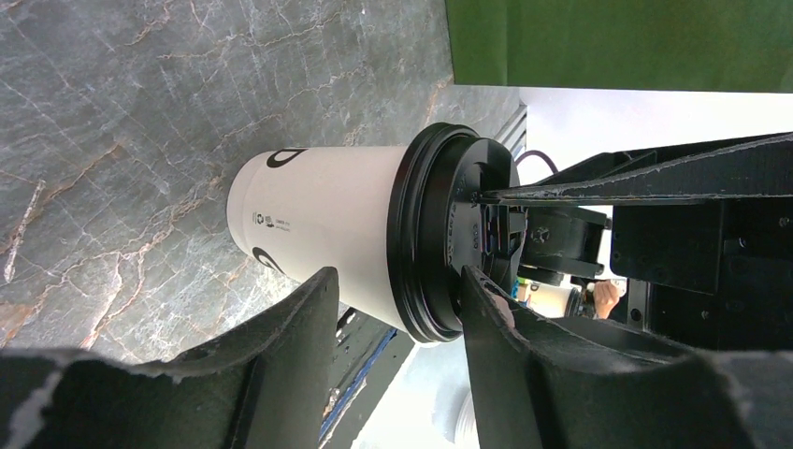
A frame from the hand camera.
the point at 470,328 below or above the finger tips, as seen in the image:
Below.
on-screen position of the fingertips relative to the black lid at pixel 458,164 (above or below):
Below.
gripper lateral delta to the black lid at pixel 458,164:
Right by 2 centimeters.
